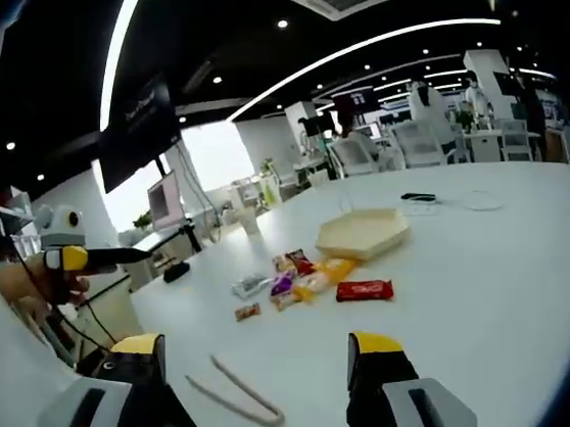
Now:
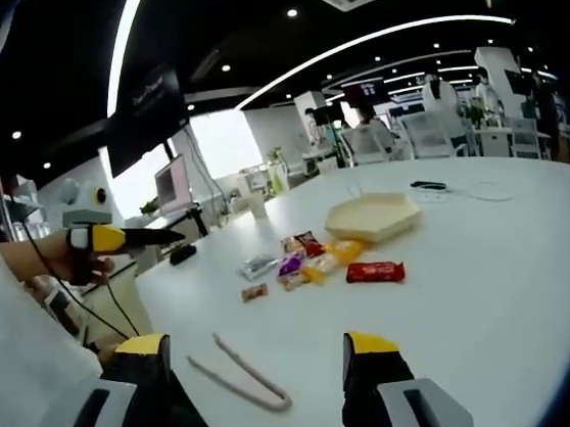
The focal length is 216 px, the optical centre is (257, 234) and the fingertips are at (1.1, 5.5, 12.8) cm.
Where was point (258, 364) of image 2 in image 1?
[254, 384]
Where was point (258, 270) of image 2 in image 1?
[251, 289]
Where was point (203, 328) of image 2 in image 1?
[200, 347]
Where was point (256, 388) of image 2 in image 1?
[252, 406]
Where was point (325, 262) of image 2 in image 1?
[316, 280]
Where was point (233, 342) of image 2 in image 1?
[229, 362]
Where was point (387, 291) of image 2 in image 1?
[377, 309]
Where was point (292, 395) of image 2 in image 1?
[285, 411]
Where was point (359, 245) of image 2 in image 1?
[349, 263]
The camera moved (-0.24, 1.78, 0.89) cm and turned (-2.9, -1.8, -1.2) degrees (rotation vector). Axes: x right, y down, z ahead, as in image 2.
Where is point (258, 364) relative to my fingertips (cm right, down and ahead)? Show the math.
Same point in image 1: (254, 384)
Lens distortion: too large to triangulate
Depth by eye ~ 20.7 cm
Right of the camera ~ 0.1 cm
Down from the camera ~ 14.3 cm
From the fingertips = (right, down, depth) - fingertips = (0.1, 14.3, 20.7) - (1.1, 5.5, 12.8) = (-1.0, 8.8, 7.9) cm
Between the fingers? no
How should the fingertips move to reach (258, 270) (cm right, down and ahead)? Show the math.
Same point in image 1: (251, 289)
Lens distortion: small
Without the rotation = (251, 289) rotated by (2.9, 1.8, 1.2) degrees = (257, 277)
Parallax in y = 277 - 270 = 7 px, too small to triangulate
Depth by eye ~ 39.6 cm
Right of the camera = (x - centre x) * depth / focal length = (258 - 257) * 39.6 / 216 = 0.2 cm
Down from the camera = (y - centre y) * depth / focal length = (270 - 234) * 39.6 / 216 = 6.6 cm
From the fingertips = (right, down, depth) - fingertips = (0.2, 6.6, 39.6) - (1.1, 5.5, 12.8) = (-0.9, 1.1, 26.8) cm
Between the fingers? no
